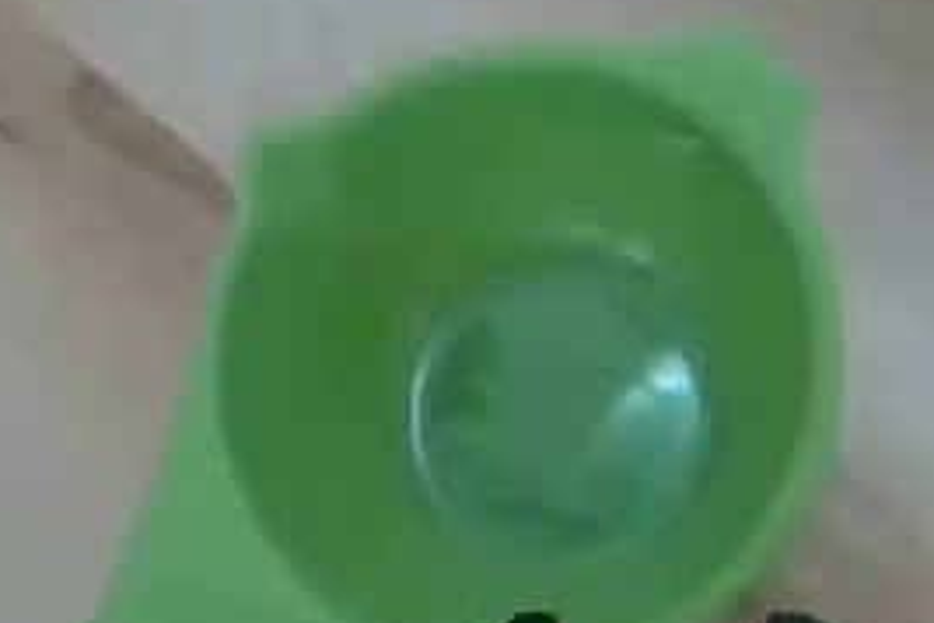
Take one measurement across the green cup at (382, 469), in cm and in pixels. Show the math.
Physical size ≈ 6.5 cm
Edge pixels: (188, 392), (724, 606)
Size in the image = √((724 - 188)² + (606 - 392)²) = 577 px
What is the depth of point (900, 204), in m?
0.16
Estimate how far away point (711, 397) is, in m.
0.15
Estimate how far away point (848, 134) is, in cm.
16.1
